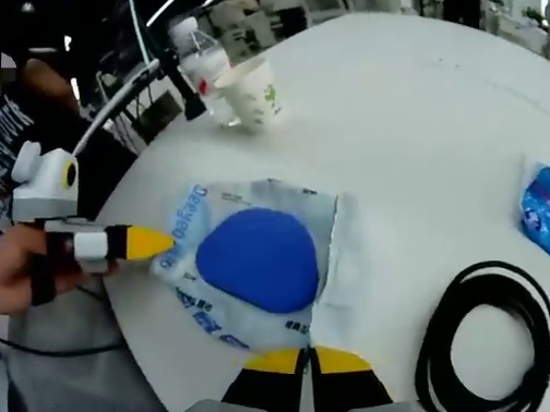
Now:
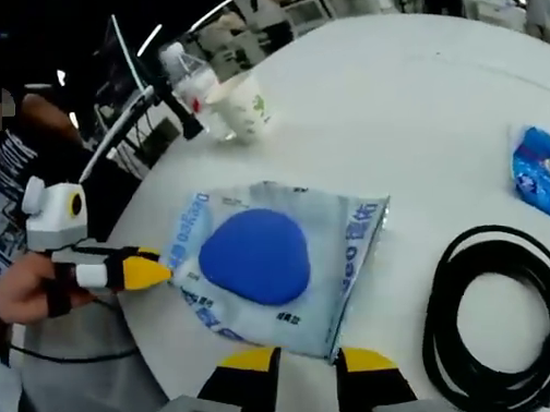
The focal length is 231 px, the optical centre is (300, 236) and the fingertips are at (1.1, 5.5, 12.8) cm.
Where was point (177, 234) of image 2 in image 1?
[172, 230]
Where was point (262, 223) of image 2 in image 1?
[266, 224]
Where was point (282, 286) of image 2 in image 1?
[288, 293]
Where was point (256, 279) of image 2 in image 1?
[261, 285]
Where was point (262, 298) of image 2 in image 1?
[268, 304]
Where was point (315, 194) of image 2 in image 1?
[325, 198]
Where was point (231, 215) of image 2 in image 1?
[232, 212]
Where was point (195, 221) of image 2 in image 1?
[192, 217]
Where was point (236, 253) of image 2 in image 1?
[238, 254]
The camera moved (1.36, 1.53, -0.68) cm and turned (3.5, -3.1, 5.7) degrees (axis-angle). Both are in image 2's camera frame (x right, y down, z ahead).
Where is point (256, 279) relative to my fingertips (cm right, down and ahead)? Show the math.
Match in image 1: (261, 285)
Lens distortion: small
With the camera's turn undone = (261, 285) rotated by (-3.5, 3.1, -5.7) degrees = (279, 303)
Shift in y = 303 − 279 = 24 px
Pixels from centre = 303 − 236 = 67 px
Depth = (focal length × move down − pixels from centre × move ahead) / shift = (231 × 1.53 − 67 × (-0.68)) / 24 = (353.43 − (-45.56)) / 24 = 398.99 / 24 = 16.6 cm
Right of the camera = (x − centre x) × depth / focal length = (256 − 300) × 16.6 / 231 = -3.2 cm
Down from the camera = (y − centre y) × depth / focal length = (279 − 236) × 16.6 / 231 = 3.1 cm
Offset = (right, down, depth) − fingertips = (-3.2, 3.1, 16.6) − (1.1, 5.5, 12.8) = (-4.3, -2.4, 3.8) cm
Would the fingertips close on that exact spot? no
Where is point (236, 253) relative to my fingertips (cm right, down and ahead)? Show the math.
Match in image 1: (238, 254)
Lens distortion: small
With the camera's turn undone = (238, 254) rotated by (-3.5, 3.1, -5.7) degrees = (254, 273)
Shift in y = 273 − 253 = 20 px
Pixels from centre = 273 − 236 = 37 px
Depth = (focal length × move down − pixels from centre × move ahead) / shift = (231 × 1.53 − 37 × (-0.68)) / 20 = (353.43 − (-25.16)) / 20 = 378.59 / 20 = 18.9 cm
Right of the camera ≈ -5.4 cm
Down from the camera ≈ 1.4 cm
Offset = (right, down, depth) − fingertips = (-5.4, 1.4, 18.9) − (1.1, 5.5, 12.8) = (-6.5, -4.1, 6.1) cm
Would the fingertips close on that exact spot? no
